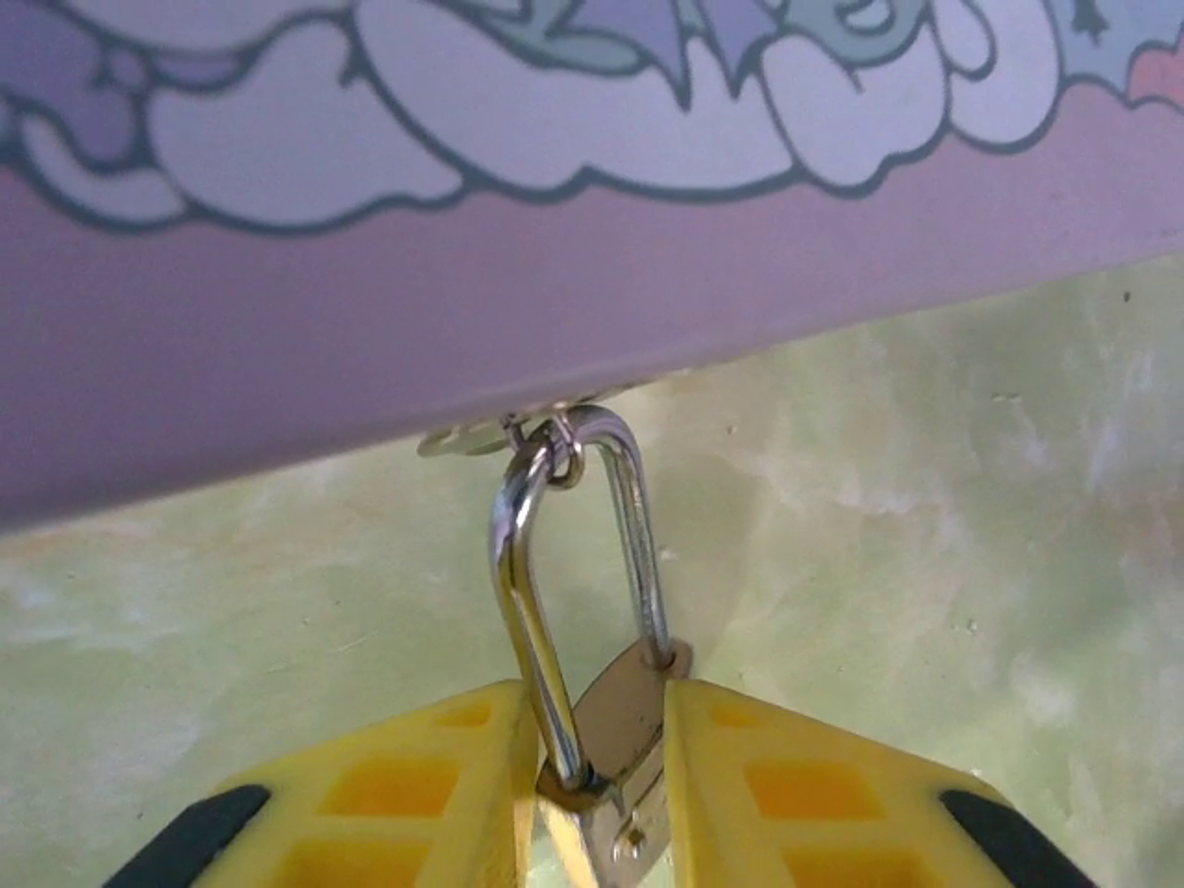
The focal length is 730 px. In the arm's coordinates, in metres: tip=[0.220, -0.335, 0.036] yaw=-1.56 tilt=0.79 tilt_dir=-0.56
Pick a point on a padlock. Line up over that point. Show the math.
Padlock: at (602, 787)
Going straight down, the gripper lands at: (533, 648)
Error right in the image ≈ 0.002 m
Error up in the image ≈ -0.015 m
Image right, in the arm's axes = (cos(yaw), sin(yaw)) = (cos(-1.56), sin(-1.56)) = (0.011, -1.000)
Image up, in the arm's axes = (-sin(yaw), cos(yaw)) = (1.000, 0.011)
Move = error right · image right + error up · image up = 0.002 · (0.011, -1.000) + (-0.015) · (1.000, 0.011) = (-0.015, -0.002) m
Goal = tip + move = (0.220, -0.335) + (-0.015, -0.002) = (0.205, -0.337) m
Length of the move = √((-0.015)² + (-0.002)²) = 0.015 m
Lined up already (within 0.02 m)? 0.015 < 0.02, so yes
